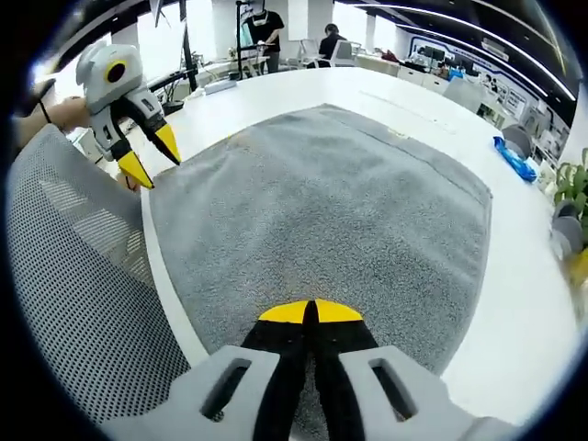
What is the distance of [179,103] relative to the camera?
42.8cm

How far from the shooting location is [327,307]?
96 millimetres

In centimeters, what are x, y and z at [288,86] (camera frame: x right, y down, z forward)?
(-4.7, -37.4, 48.1)

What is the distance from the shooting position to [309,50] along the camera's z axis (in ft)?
7.777

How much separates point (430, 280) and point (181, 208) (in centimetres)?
24.5

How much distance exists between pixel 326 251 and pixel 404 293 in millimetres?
69

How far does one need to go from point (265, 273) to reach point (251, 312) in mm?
32

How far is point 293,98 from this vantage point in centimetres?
39.1

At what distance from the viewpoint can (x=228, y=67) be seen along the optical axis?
1557mm

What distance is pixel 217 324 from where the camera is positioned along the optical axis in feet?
0.356

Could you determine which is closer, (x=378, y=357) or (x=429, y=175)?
(x=378, y=357)

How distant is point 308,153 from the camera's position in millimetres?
227

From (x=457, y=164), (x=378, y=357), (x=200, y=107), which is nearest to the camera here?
(x=378, y=357)

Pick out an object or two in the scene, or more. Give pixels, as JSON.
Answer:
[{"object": "blue strip", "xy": [513, 154]}]

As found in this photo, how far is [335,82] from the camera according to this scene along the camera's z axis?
53.7cm

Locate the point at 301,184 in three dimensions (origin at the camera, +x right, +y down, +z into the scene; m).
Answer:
(-0.003, -0.030, 0.193)

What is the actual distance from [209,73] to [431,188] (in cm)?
231.6

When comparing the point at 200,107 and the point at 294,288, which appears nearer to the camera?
the point at 294,288
